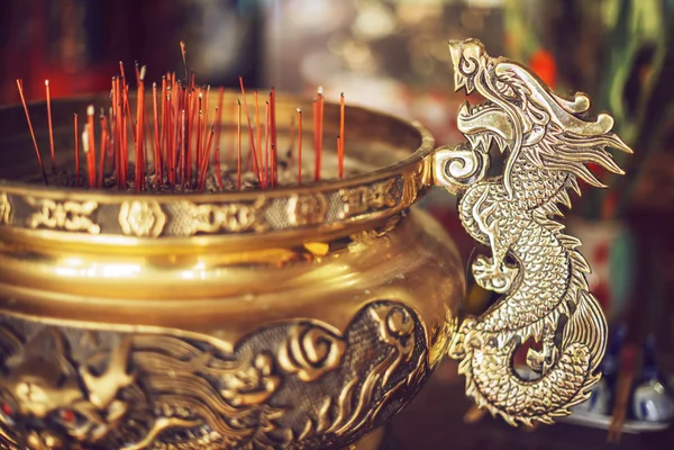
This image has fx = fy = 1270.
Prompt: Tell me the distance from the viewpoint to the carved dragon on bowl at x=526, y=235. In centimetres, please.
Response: 95.5 centimetres

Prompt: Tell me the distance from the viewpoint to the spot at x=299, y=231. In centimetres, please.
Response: 84.7 centimetres

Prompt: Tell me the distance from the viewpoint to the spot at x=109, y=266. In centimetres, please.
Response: 84.0 centimetres

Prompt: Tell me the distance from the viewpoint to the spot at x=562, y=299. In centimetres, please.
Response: 95.7 centimetres

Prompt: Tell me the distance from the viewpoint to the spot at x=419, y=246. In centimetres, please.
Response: 96.5 centimetres

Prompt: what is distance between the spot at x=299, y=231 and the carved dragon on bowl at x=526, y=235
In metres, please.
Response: 0.200 metres

